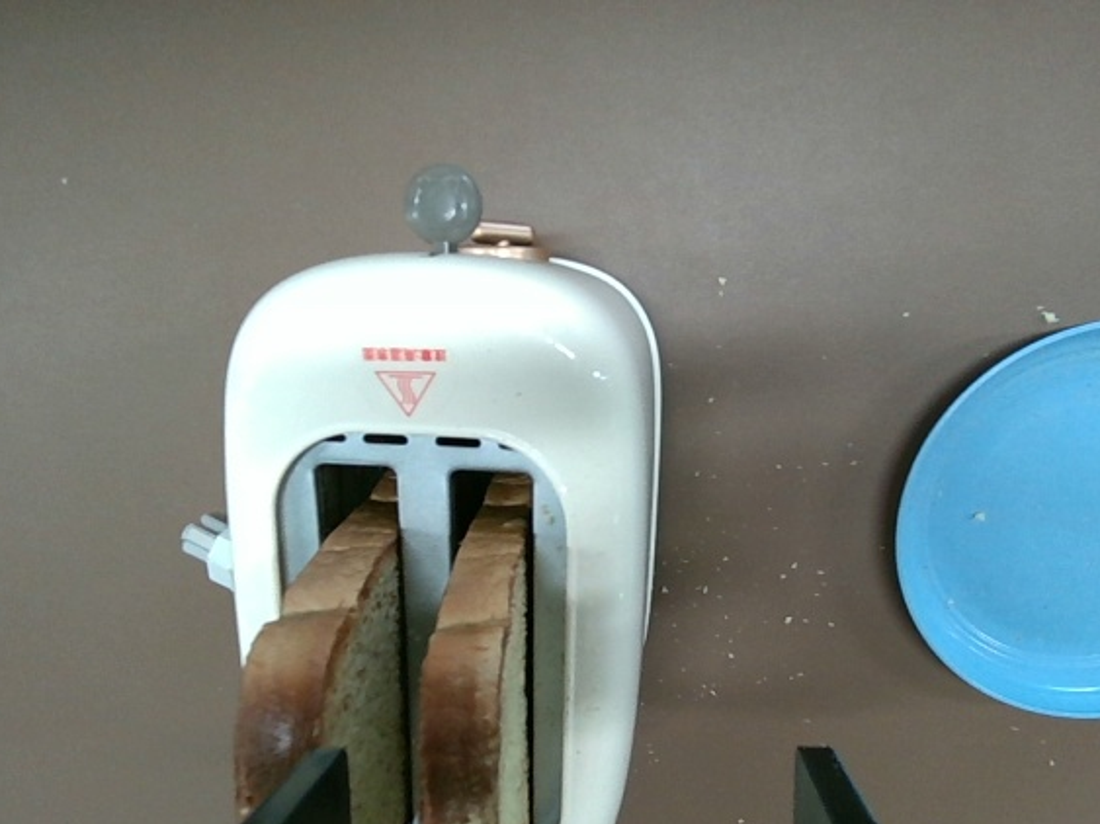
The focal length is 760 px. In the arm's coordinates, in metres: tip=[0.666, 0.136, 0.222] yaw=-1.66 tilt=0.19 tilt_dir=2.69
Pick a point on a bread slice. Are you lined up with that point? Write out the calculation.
Bread slice: at (473, 698)
Spot straight below the gripper: (603, 622)
Offset right in the picture: about -0.024 m
Offset up in the picture: about 0.009 m, after correcting for the viewing angle (in raw pixels, the point is below the landing spot)
Picture right, in the arm's axes = (cos(yaw), sin(yaw)) = (cos(-1.66), sin(-1.66)) = (-0.089, -0.996)
Picture up, in the arm's axes = (-sin(yaw), cos(yaw)) = (0.996, -0.089)
Move = offset right * picture right + offset up * picture up = -0.024 * (-0.089, -0.996) + 0.009 * (0.996, -0.089) = (0.011, 0.023) m
Goal = tip + move = (0.666, 0.136) + (0.011, 0.023) = (0.677, 0.159) m
Length of the move = sqrt(0.011^2 + 0.023^2) = 0.025 m
Lined up (within 0.02 m)? 0.025 >= 0.02, so no
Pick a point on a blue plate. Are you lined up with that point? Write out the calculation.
Blue plate: at (1069, 516)
Spot straight below the gripper: (603, 622)
Offset right in the picture: about 0.217 m
Offset up in the picture: about -0.019 m, after correcting for the viewing angle (in raw pixels, the point is above the landing spot)
Picture right, in the arm's axes = (cos(yaw), sin(yaw)) = (cos(-1.66), sin(-1.66)) = (-0.089, -0.996)
Picture up, in the arm's axes = (-sin(yaw), cos(yaw)) = (0.996, -0.089)
Move = offset right * picture right + offset up * picture up = 0.217 * (-0.089, -0.996) + (-0.019) * (0.996, -0.089) = (-0.038, -0.214) m
Goal = tip + move = (0.666, 0.136) + (-0.038, -0.214) = (0.628, -0.078) m
Length of the move = sqrt((-0.038)^2 + (-0.214)^2) = 0.217 m
Lined up (within 0.02 m)? 0.217 >= 0.02, so no
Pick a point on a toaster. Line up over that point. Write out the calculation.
Toaster: at (456, 362)
Spot straight below the gripper: (603, 622)
Offset right in the picture: about -0.039 m
Offset up in the picture: about 0.079 m
Picture right, in the arm's axes = (cos(yaw), sin(yaw)) = (cos(-1.66), sin(-1.66)) = (-0.089, -0.996)
Picture up, in the arm's axes = (-sin(yaw), cos(yaw)) = (0.996, -0.089)
Move = offset right * picture right + offset up * picture up = -0.039 * (-0.089, -0.996) + 0.079 * (0.996, -0.089) = (0.082, 0.032) m
Goal = tip + move = (0.666, 0.136) + (0.082, 0.032) = (0.748, 0.168) m
Length of the move = sqrt(0.082^2 + 0.032^2) = 0.088 m
Lined up to begin with (within 0.02 m)? 0.088 >= 0.02, so no
